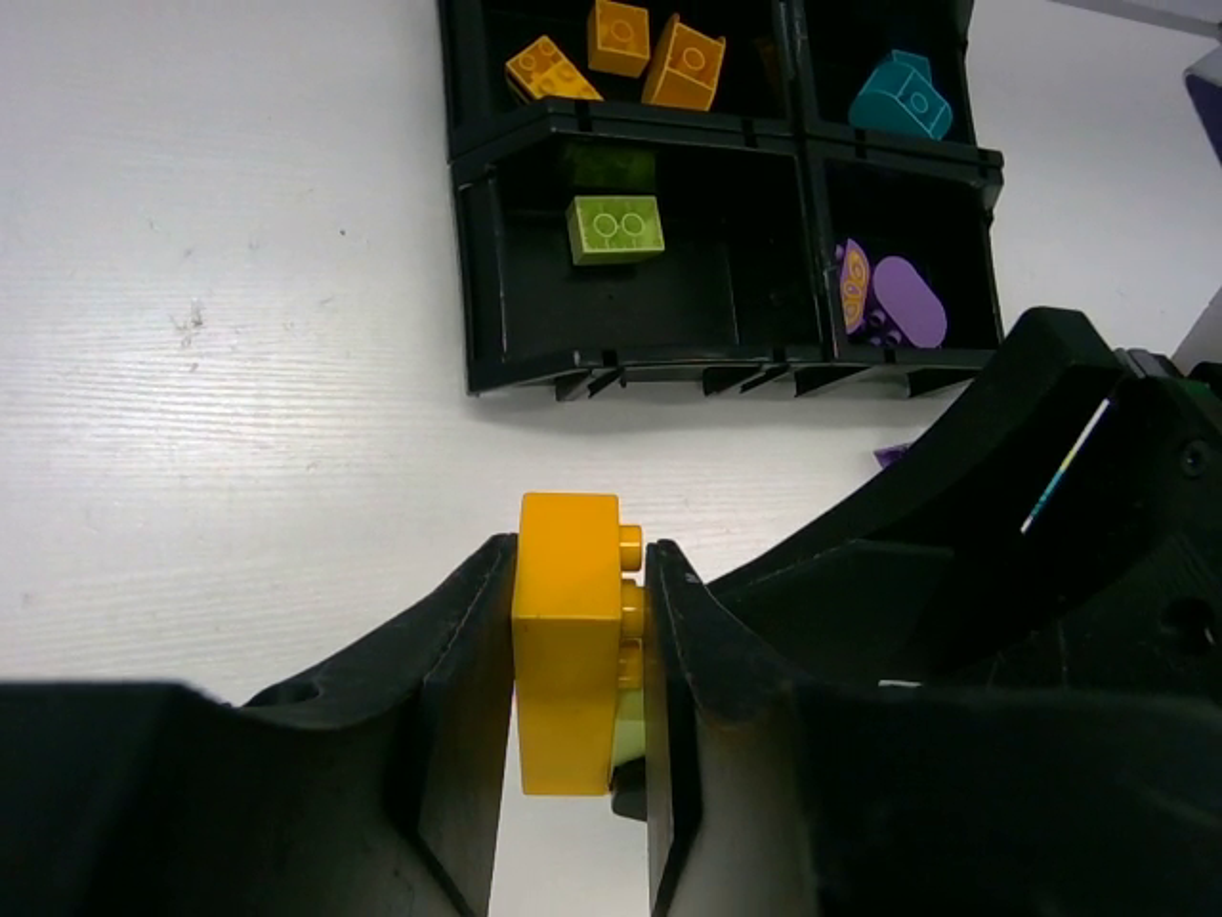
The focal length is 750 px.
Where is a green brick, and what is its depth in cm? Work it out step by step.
Location: (613, 230)
Edges: (569, 231), (661, 231)
Span in the image = 661 - 569 = 92 px
Physical span ~ 5.2 cm
Distance = focal length * physical span / span in the image = 750 * 5.2 / 92 = 42.4 cm
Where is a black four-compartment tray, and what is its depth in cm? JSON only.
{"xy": [766, 180], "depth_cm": 40.3}
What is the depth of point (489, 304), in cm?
35.9
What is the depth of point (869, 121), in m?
0.47
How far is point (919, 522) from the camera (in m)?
0.15
